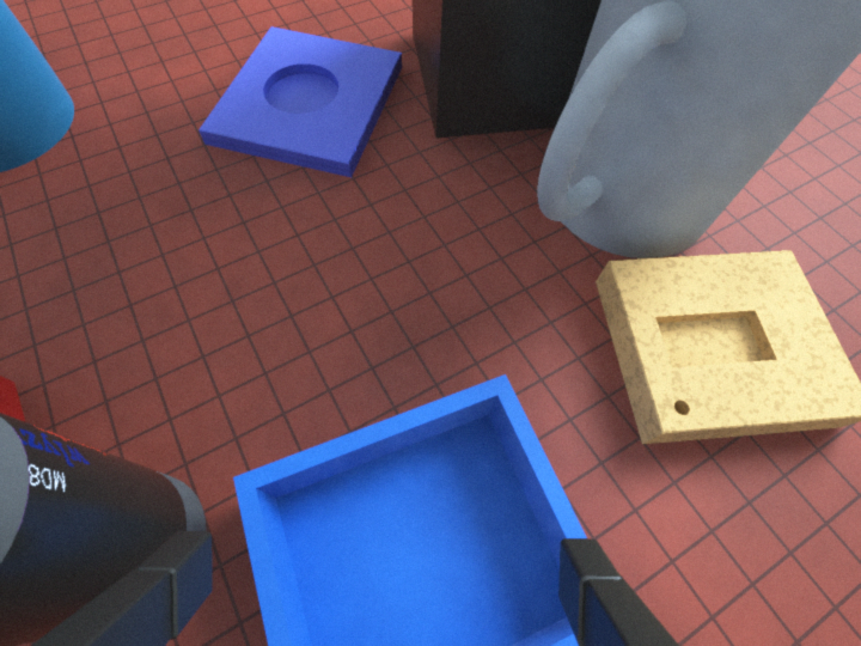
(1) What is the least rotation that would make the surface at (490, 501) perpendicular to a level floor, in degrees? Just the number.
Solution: 90
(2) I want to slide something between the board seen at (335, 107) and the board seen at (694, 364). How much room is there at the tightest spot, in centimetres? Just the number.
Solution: 12
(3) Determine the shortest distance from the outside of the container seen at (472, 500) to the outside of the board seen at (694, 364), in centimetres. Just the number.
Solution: 4
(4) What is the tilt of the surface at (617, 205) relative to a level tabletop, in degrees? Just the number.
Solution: 90
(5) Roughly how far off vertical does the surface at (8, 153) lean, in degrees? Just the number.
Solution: 3
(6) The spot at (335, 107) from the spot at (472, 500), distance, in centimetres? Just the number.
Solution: 19
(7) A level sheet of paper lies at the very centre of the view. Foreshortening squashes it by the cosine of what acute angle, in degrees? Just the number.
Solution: 27
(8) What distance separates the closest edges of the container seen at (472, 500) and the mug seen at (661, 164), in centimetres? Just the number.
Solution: 6
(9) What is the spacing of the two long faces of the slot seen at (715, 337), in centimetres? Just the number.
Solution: 2
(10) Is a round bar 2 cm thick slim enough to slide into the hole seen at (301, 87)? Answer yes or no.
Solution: yes
